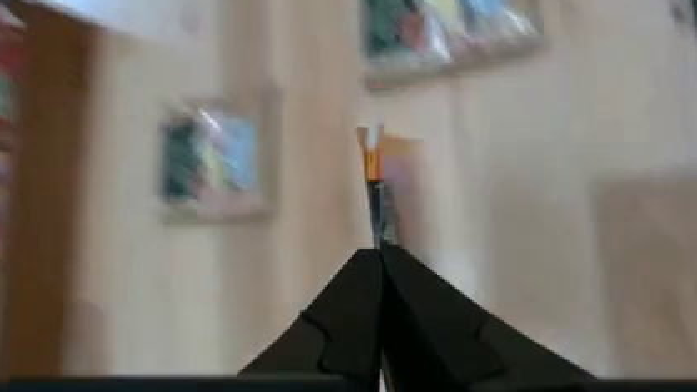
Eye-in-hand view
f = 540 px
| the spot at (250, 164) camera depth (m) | 0.25 |
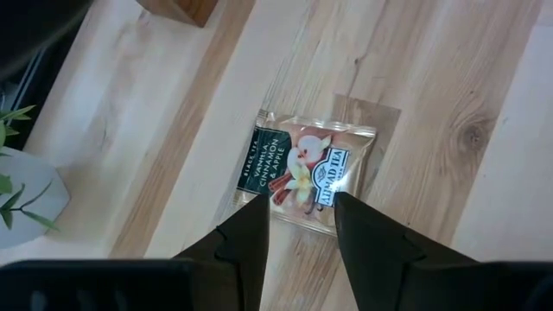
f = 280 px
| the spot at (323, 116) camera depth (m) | 0.17 |
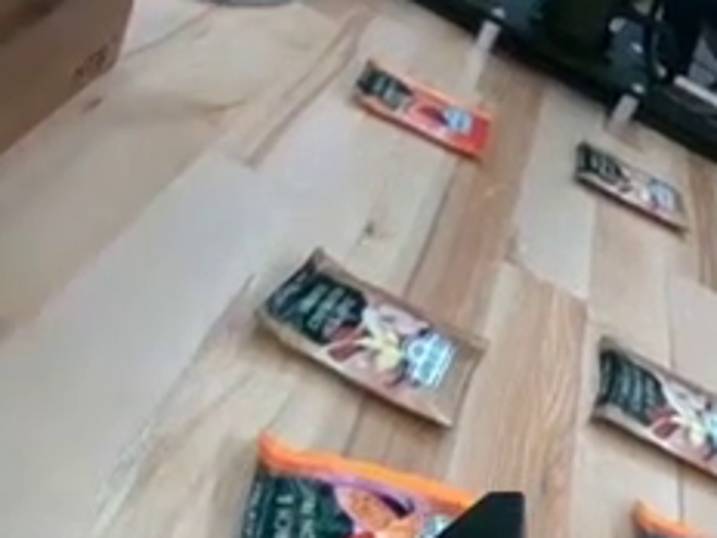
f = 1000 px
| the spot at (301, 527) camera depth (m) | 0.27 |
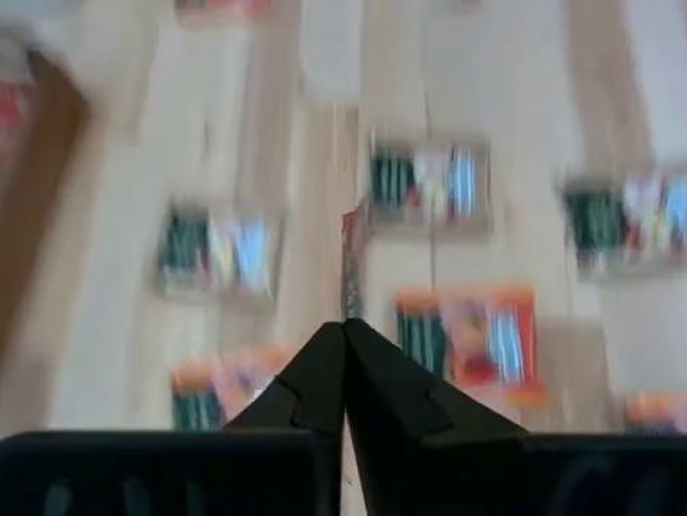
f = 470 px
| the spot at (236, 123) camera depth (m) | 0.32 |
